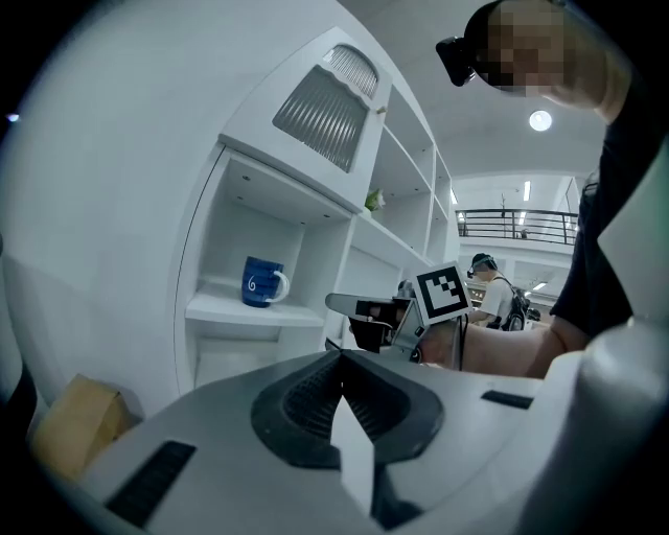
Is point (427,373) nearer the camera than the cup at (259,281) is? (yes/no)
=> Yes
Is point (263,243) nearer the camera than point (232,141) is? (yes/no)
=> No
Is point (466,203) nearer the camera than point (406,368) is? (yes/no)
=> No
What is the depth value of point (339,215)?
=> 33.9 centimetres
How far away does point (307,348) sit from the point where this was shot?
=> 35.8 centimetres
